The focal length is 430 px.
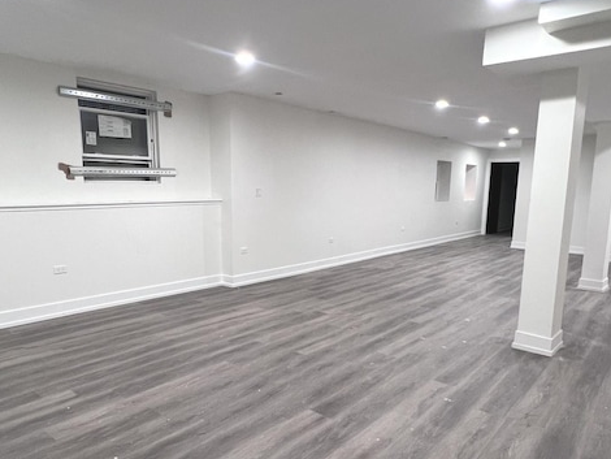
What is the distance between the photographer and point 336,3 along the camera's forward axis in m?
2.90

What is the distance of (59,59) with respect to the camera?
14.1 feet

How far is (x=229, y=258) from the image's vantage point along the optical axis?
5.85m

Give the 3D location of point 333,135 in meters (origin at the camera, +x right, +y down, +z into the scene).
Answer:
(0.46, -1.52, 7.18)

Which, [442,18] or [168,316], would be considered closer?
[442,18]

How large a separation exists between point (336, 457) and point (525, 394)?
5.00ft

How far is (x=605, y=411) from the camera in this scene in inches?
103

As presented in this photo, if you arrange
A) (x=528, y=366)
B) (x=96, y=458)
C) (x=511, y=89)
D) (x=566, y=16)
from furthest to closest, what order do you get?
(x=511, y=89), (x=528, y=366), (x=566, y=16), (x=96, y=458)

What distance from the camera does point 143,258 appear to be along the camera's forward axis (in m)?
5.14

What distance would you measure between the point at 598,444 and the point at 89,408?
2988 mm

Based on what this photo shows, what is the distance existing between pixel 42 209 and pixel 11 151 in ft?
1.97

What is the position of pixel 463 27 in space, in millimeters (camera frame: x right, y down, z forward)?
(1168, -1477, 3272)

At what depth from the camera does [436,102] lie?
5925mm

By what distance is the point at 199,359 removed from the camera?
11.0ft

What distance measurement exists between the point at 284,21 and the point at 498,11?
4.84 ft

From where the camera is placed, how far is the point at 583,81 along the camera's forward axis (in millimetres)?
3435

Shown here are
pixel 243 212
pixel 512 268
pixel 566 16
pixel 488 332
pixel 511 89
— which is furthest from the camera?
pixel 512 268

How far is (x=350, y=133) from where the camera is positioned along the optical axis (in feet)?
24.7

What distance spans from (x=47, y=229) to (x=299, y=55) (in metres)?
3.00

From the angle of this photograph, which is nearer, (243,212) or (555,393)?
(555,393)

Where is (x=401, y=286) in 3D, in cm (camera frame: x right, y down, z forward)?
(135, 82, 599)

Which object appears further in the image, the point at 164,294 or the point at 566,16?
the point at 164,294

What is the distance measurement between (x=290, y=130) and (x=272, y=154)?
20.5 inches
